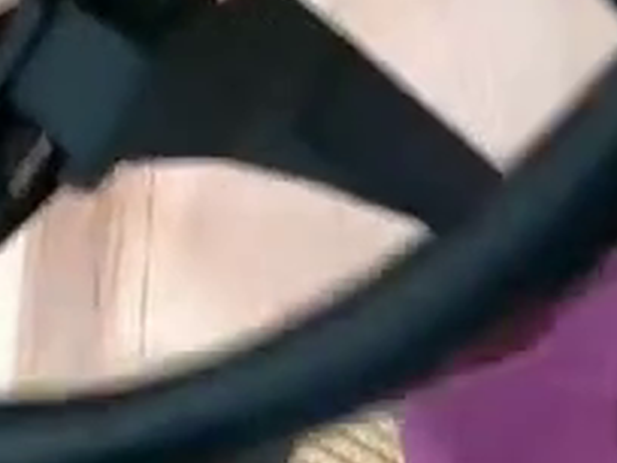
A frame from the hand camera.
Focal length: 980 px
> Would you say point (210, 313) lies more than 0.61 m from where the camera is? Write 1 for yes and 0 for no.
0
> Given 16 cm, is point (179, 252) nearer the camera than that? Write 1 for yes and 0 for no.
0
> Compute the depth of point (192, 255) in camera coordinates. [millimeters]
Close to 305 mm.
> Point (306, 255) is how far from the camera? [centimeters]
Its depth is about 27.8 cm.
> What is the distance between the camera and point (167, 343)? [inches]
Depth: 11.7 in.
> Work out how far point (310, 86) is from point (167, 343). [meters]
Best guess: 0.156 m.
